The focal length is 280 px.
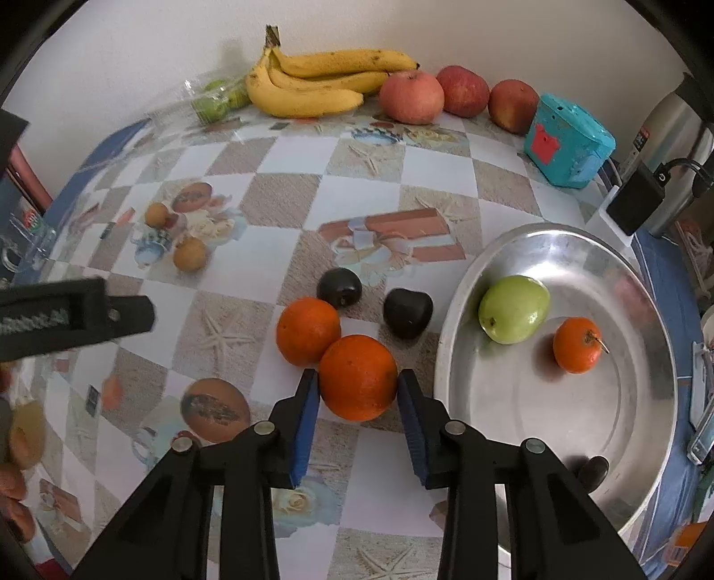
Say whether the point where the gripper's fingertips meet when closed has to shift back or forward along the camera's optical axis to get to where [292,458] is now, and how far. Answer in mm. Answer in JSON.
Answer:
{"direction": "back", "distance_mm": 62}

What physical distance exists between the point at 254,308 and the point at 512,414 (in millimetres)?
177

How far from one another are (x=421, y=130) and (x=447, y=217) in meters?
0.136

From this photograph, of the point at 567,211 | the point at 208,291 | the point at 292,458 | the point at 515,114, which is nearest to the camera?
the point at 292,458

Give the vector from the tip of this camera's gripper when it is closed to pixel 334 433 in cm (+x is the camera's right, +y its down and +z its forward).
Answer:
(-1.3, 3.3, 1.0)

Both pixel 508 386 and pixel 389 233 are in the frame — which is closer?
pixel 508 386

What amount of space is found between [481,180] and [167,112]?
1.589ft

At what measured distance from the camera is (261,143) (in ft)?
0.808

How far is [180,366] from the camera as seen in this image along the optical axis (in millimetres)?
155

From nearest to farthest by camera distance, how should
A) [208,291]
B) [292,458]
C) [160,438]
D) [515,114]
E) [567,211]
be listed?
[292,458]
[160,438]
[208,291]
[567,211]
[515,114]

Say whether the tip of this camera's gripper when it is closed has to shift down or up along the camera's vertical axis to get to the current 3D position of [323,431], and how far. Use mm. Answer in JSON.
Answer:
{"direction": "down", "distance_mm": 33}

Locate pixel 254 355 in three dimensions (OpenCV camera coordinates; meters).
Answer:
(-0.062, 0.030, 0.158)

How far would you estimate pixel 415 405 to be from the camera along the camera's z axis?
0.292ft

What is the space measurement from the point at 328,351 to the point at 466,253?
12.4 centimetres

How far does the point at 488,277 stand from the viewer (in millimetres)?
146

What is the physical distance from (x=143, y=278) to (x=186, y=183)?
0.116 m

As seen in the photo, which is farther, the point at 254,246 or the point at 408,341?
the point at 254,246

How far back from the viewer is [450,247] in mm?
185

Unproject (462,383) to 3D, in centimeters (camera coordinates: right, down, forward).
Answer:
(5.7, 4.1, 13.7)

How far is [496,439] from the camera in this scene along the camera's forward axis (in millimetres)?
131

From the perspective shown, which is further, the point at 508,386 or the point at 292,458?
the point at 508,386

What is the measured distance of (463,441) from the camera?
68 mm

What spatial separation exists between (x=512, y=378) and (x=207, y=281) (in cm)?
21.9

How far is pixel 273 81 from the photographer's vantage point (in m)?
0.259

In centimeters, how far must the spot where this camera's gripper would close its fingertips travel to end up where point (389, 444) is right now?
4.3

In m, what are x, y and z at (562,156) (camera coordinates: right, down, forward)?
(0.209, -0.152, 0.187)

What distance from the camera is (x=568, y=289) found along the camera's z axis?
0.548 feet
